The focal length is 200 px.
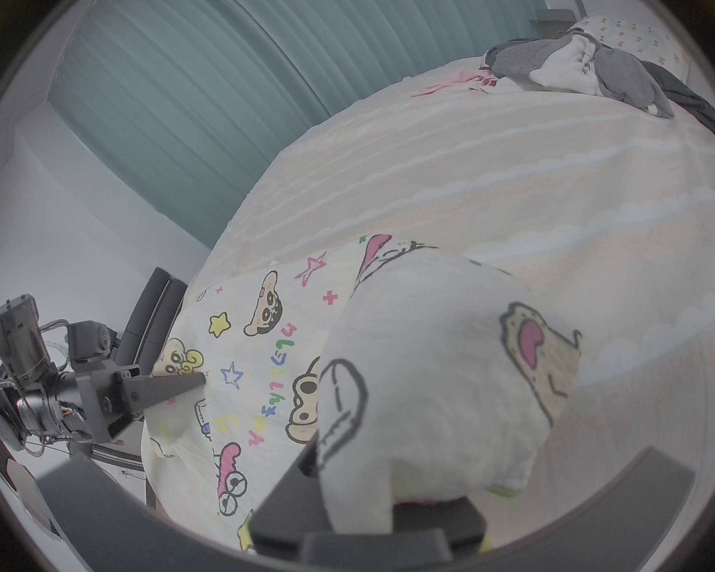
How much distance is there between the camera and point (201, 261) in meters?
1.686

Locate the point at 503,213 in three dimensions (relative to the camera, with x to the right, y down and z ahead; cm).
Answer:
(9.9, -5.0, 11.8)

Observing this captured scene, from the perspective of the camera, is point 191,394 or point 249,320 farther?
point 249,320

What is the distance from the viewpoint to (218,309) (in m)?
0.204

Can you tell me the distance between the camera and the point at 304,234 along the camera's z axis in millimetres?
242

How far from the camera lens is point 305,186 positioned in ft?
1.143

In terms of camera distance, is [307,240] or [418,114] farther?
[418,114]

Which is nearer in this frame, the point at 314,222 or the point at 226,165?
the point at 314,222

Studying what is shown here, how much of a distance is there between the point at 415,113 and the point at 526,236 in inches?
13.40

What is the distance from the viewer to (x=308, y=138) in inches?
28.40

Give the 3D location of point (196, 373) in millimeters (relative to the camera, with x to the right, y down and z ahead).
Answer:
(-159, 84, 159)

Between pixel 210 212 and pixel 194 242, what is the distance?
15.69 inches

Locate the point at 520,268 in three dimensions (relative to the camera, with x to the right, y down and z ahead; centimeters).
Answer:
(9.0, -1.0, 9.5)

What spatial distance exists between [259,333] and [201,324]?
9.2 cm

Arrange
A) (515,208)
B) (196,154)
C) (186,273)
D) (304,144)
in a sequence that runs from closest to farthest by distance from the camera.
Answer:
(515,208) < (304,144) < (196,154) < (186,273)

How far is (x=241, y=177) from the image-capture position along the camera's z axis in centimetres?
133.1

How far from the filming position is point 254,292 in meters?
0.195

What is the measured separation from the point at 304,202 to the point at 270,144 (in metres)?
1.292

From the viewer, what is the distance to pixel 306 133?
3.019 feet

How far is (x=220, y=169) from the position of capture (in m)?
1.247

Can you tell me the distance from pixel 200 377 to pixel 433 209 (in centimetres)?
26.8

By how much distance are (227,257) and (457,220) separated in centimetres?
43.3

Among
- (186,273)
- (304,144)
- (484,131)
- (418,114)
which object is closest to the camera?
(484,131)
